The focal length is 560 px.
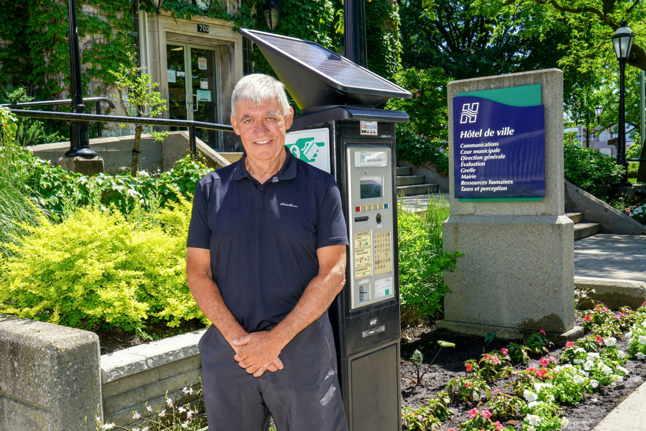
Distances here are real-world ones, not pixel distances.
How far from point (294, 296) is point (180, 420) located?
143 centimetres

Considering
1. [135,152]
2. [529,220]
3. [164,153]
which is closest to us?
[529,220]

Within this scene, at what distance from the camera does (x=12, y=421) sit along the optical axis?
8.75ft

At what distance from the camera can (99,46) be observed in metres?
11.1

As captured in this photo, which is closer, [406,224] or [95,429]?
[95,429]

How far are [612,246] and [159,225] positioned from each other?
25.7 feet

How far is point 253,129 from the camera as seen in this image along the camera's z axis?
6.75ft

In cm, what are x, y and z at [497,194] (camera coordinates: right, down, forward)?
(149, -18, 476)

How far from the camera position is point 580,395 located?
11.1ft

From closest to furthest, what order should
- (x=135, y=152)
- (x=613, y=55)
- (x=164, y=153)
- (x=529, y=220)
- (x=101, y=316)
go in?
(x=101, y=316) < (x=529, y=220) < (x=135, y=152) < (x=164, y=153) < (x=613, y=55)

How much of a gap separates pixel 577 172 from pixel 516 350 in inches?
367

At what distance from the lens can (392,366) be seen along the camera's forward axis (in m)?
2.72

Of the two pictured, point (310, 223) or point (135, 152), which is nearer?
point (310, 223)

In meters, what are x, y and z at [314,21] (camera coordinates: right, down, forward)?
(-0.22, -4.93, 14.15)

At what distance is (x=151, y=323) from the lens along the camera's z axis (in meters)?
3.56

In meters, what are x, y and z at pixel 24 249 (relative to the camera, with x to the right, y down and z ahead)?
(-1.72, 0.20, 3.21)

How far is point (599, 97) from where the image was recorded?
106ft

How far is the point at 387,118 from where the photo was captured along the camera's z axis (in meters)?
2.58

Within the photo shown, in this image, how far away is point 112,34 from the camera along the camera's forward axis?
445 inches

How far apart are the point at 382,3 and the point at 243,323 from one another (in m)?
17.4

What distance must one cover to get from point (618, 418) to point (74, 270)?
10.0 ft

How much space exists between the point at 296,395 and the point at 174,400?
1.24 metres

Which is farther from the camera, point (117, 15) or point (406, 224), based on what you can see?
point (117, 15)
